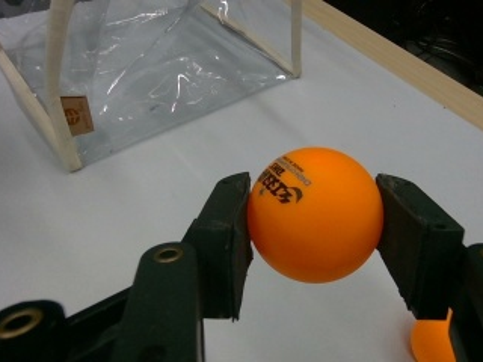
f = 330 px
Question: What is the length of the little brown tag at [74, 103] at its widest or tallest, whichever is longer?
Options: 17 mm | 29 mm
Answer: 29 mm

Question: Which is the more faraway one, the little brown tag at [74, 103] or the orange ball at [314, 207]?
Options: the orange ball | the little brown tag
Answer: the little brown tag

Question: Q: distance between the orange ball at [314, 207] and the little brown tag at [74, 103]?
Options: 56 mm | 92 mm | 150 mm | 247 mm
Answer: 247 mm

